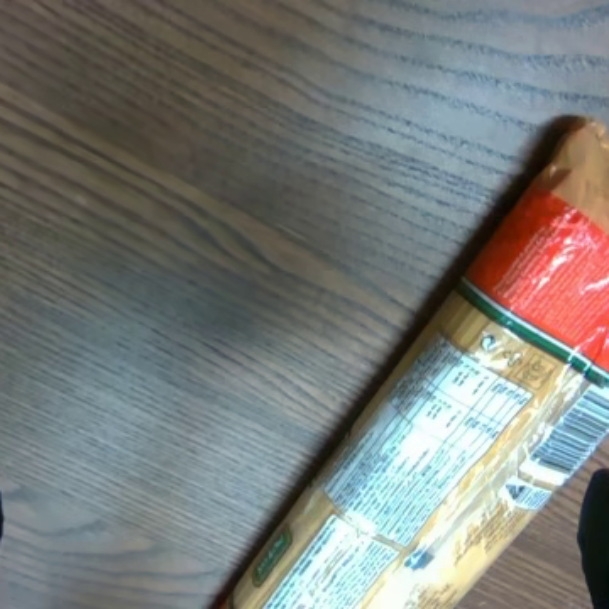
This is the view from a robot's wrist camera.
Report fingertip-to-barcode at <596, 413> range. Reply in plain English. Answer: Straight-line range from the fingertips to the barcode at <596, 413>: 158 mm.
